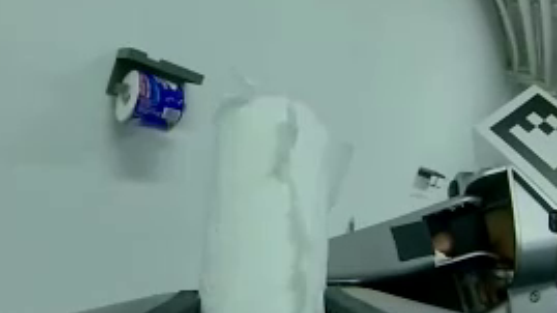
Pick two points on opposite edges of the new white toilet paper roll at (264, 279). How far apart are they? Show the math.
True span ≈ 4.0 cm
Edges: (201, 273), (325, 286)
Span in pixels = sqrt((325 - 201)^2 + (286 - 273)^2) = 125 px
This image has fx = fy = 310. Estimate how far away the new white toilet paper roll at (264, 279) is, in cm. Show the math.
Depth = focal length * true span / span in pixels = 310 * 4.0 / 125 = 9.9 cm
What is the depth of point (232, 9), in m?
0.76
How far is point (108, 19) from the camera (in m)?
0.58
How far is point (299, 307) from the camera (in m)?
0.09
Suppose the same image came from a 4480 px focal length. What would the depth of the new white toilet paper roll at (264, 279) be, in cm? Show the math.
Depth = focal length * true span / span in pixels = 4480 * 4.0 / 125 = 143.4 cm
